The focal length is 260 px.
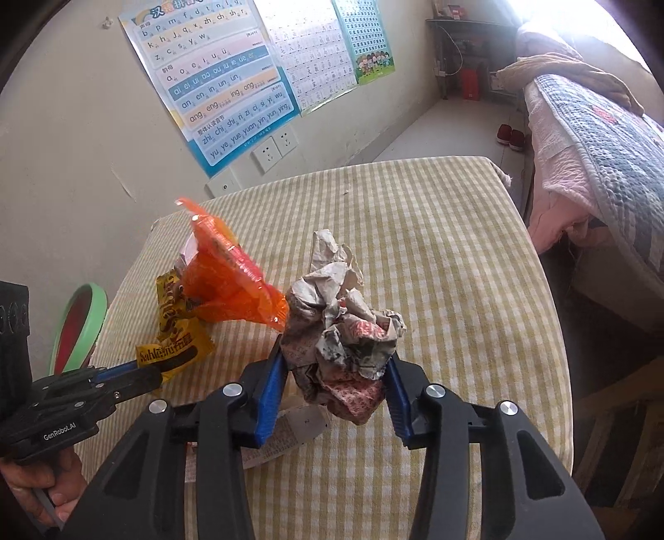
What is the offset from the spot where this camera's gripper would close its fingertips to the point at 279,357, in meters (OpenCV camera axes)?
(-0.022, -0.006, -0.033)

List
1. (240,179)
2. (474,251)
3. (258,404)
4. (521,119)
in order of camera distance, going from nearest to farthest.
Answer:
1. (258,404)
2. (474,251)
3. (240,179)
4. (521,119)

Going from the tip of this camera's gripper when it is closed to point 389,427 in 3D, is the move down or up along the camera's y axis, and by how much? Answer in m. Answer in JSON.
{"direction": "down", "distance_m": 0.047}

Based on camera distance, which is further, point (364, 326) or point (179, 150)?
point (179, 150)

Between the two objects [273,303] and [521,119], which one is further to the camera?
[521,119]

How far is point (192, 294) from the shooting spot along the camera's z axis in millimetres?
168

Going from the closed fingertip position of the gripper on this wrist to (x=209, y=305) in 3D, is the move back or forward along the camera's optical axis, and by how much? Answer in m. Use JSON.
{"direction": "forward", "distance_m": 0.034}

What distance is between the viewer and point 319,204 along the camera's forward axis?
26.7cm

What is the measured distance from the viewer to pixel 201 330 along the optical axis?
171mm

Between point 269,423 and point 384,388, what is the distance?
0.047 metres

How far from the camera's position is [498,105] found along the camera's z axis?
1.324m

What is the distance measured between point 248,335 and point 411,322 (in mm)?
125

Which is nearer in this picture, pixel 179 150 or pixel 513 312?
pixel 513 312

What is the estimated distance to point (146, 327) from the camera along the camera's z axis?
23.9 cm

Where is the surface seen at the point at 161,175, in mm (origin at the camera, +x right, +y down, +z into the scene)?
(-423, -258, 489)

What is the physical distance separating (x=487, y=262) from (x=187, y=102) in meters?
0.709

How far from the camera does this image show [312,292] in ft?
0.315

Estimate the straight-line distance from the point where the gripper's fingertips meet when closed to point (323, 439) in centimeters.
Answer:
5.9

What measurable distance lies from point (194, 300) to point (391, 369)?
14.9 centimetres

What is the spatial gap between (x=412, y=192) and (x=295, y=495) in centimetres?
27.2

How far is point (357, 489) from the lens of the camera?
0.353ft

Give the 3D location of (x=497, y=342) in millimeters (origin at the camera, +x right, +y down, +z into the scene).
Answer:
(103, 39, 133)

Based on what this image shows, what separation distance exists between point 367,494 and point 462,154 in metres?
1.336

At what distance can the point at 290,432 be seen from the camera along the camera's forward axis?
120mm

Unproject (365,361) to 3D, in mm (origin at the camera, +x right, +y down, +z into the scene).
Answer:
(12, 29, 88)

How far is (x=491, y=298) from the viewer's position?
0.150 m

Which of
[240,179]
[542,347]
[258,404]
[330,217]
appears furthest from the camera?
[240,179]
